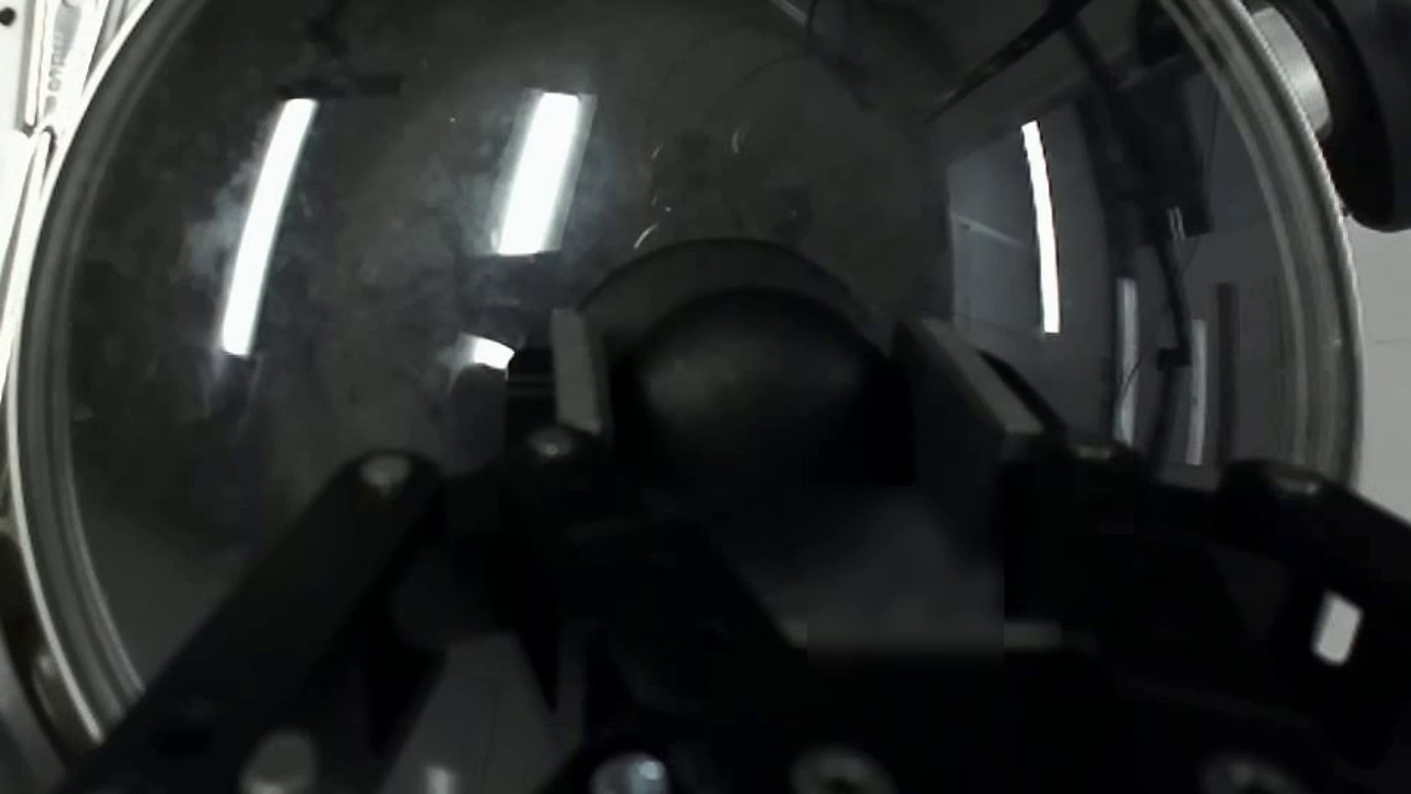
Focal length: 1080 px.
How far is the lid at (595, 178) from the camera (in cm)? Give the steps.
Physical span ≈ 24.1 cm
Opposite edges: (28, 292), (1257, 46)
Span in pixels = √((1257 - 28)² + (292 - 46)²) = 1253 px
Distance from the camera = focal length · physical span / span in pixels = 1080 · 24.1 / 1253 = 20.8 cm
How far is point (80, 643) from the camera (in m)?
0.20
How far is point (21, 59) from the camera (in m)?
0.32
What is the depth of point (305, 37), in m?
0.22
